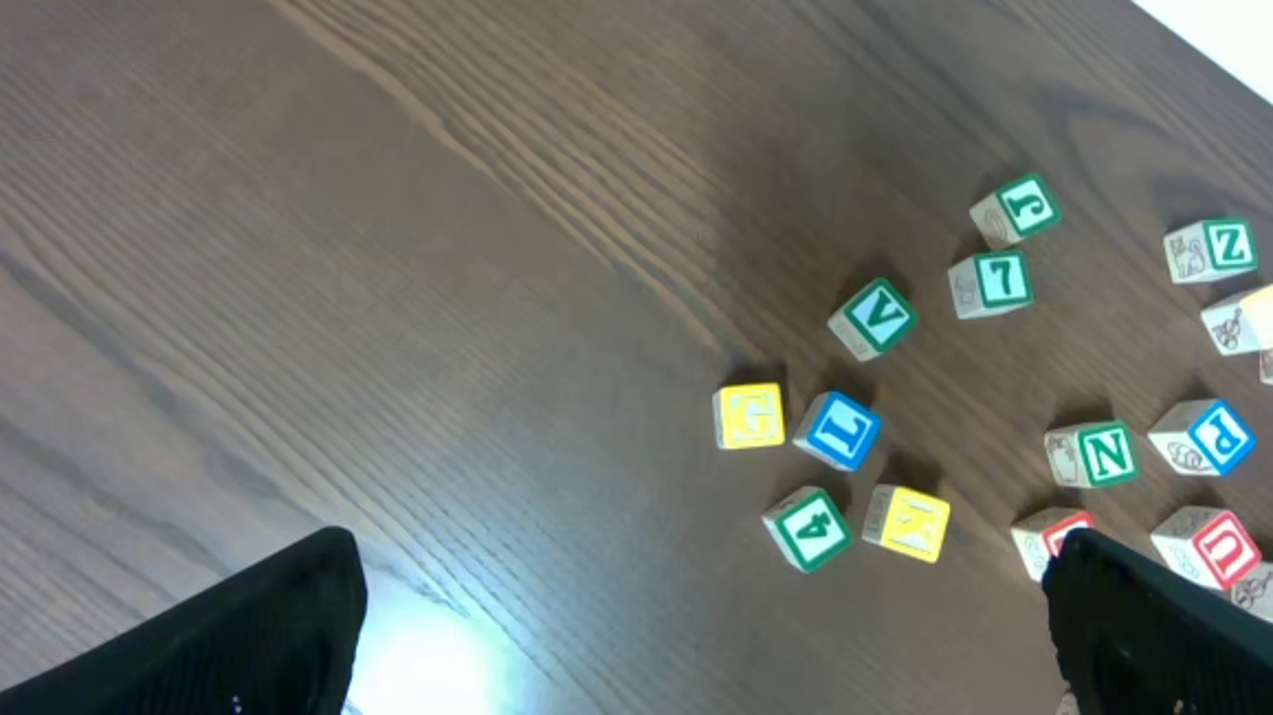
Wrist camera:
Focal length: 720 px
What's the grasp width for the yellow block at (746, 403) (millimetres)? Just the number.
33
